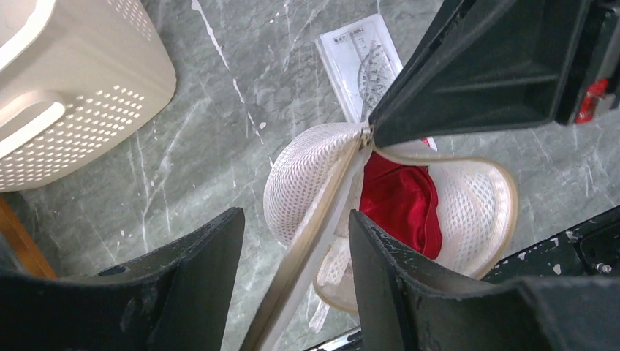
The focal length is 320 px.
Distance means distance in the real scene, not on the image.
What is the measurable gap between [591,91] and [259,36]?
0.32 m

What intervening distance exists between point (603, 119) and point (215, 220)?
448mm

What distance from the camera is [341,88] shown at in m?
0.36

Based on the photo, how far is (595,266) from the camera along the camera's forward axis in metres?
0.35

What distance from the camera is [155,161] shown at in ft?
1.20

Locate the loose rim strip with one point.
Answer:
(311, 252)

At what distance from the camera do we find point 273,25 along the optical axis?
0.36 meters

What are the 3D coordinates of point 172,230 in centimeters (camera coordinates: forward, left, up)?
(36.4, 15.8, -6.1)

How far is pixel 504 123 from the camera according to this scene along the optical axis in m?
0.15

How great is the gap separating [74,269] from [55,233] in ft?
0.15

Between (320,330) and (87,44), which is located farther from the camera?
(320,330)

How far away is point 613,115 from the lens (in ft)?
1.17

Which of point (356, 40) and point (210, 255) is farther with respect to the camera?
point (356, 40)

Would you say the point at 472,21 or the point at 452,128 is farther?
the point at 452,128

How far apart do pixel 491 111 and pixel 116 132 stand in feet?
1.12

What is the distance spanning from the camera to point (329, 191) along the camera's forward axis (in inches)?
6.15

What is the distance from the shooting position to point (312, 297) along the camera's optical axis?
1.181 feet

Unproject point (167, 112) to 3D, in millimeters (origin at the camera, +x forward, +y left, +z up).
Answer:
(366, 165, 76)
